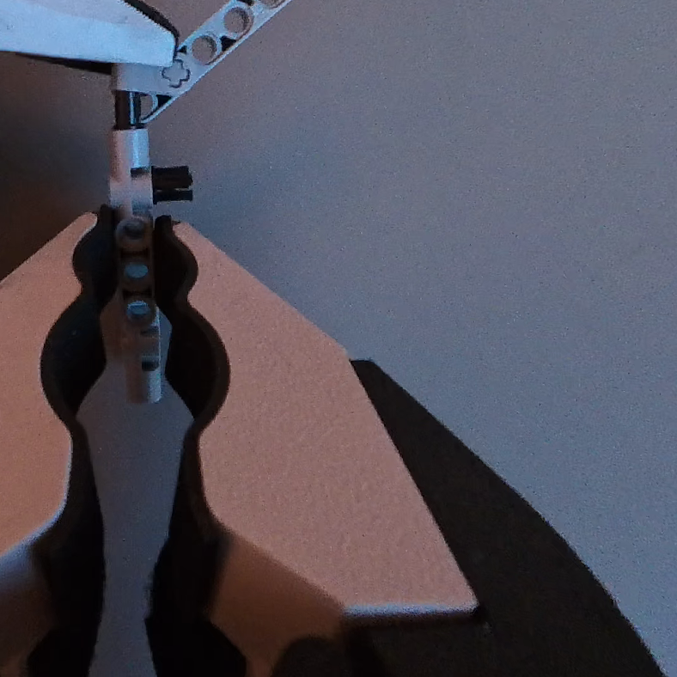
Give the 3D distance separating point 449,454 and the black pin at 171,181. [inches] 3.1 inches.
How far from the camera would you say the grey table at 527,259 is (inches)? 7.2 inches.
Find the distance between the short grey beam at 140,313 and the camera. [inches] 5.3 inches.
